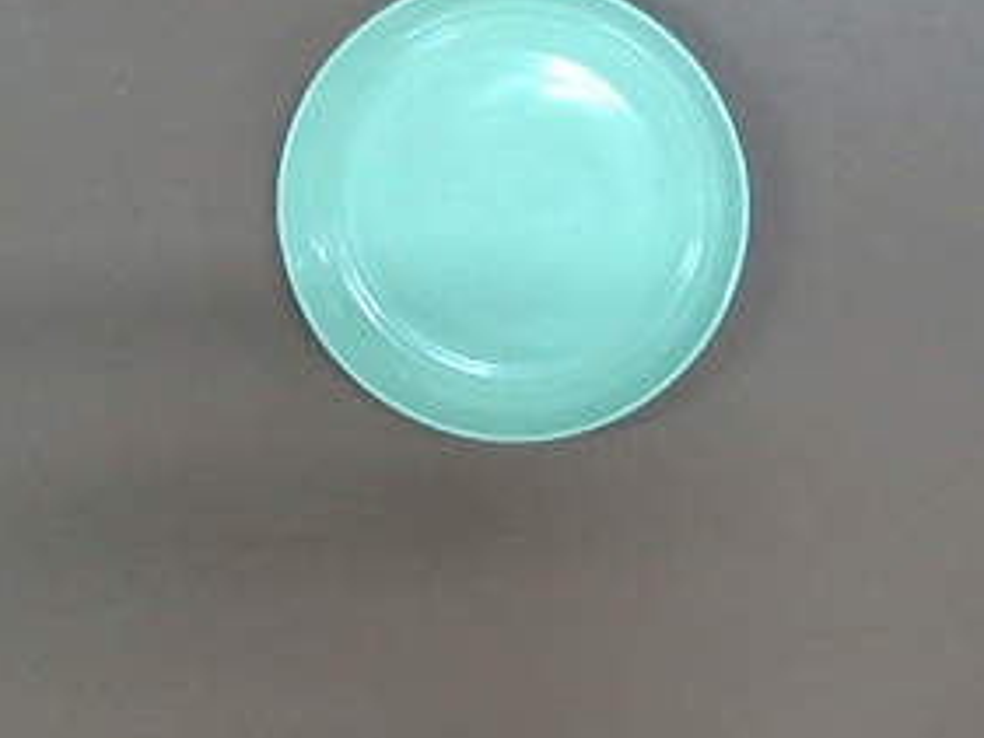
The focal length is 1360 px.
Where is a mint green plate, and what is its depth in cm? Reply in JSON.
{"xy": [509, 201], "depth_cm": 59.1}
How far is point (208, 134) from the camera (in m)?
0.594
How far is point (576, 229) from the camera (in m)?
0.593
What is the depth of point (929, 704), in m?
0.625
